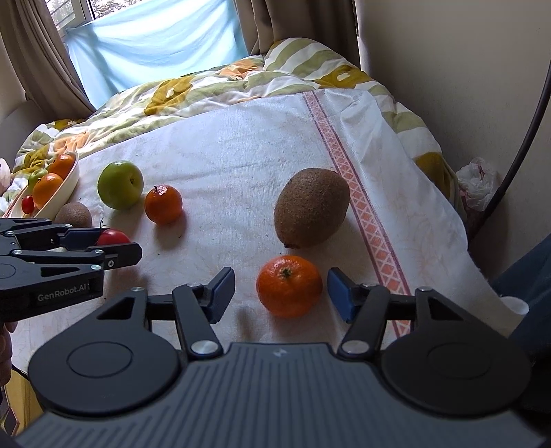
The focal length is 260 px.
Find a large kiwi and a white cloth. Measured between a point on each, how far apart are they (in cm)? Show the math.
Large kiwi: at (310, 209), depth: about 16.2 cm
White cloth: at (230, 161), depth: about 27.7 cm
Difference across the image: about 9.1 cm
Depth difference = 27.7 - 16.2 = 11.5 cm
Straight-line distance = sqrt(difference across the image^2 + depth difference^2) = sqrt(9.1^2 + 11.5^2) = 14.7 cm
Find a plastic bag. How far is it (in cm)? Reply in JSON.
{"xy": [477, 177], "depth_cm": 53.1}
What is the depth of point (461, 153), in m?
0.650
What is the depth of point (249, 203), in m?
0.229
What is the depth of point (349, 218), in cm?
19.8
